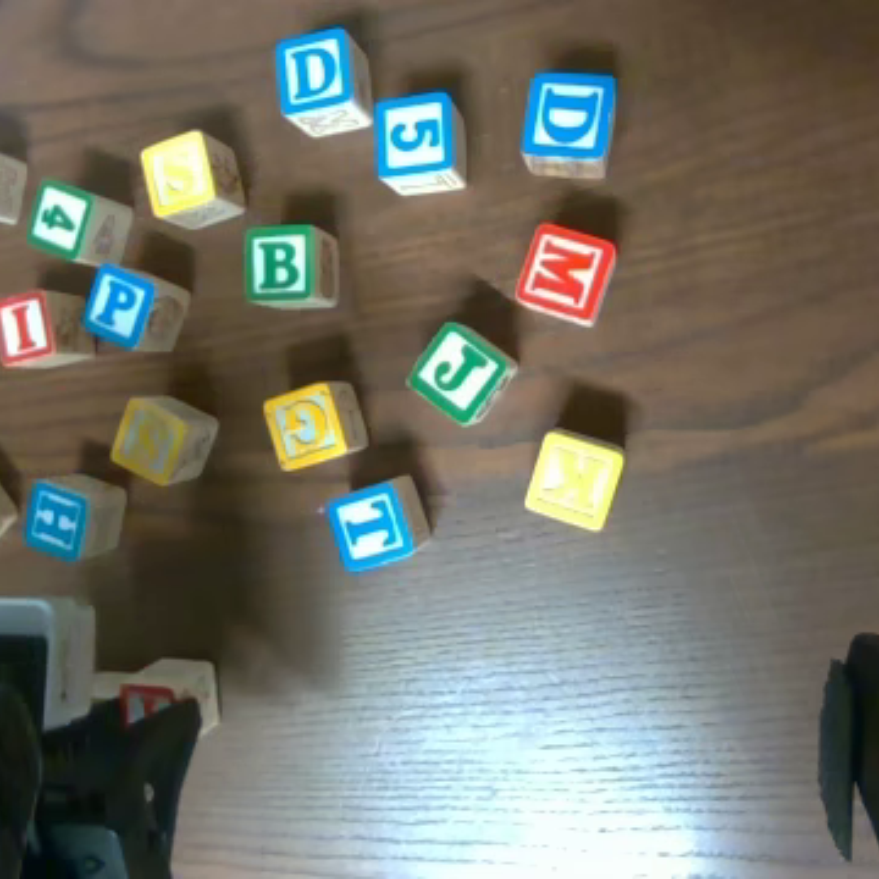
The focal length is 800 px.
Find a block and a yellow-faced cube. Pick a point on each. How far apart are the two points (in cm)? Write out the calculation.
Block: at (577, 472), depth ≈ 29.4 cm
Yellow-faced cube: at (311, 416), depth ≈ 32.0 cm
Gap in the image plane ≈ 10.4 cm
Depth gap = 32.0 - 29.4 = 2.6 cm
Total distance = √(gap in the image plane² + depth gap²) = √(10.4² + 2.6²) = 10.7 cm
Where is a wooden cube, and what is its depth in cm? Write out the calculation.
Location: (164, 438)
Opposite edges: (120, 423), (206, 457)
Size in the image = √((206 - 120)² + (457 - 423)²) = 92 px
Physical size ≈ 4.0 cm
Distance = focal length × physical size / size in the image = 800 × 4.0 / 92 = 34.8 cm
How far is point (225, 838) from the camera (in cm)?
37.9
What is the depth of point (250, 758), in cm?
37.2
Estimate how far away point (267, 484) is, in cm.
36.1
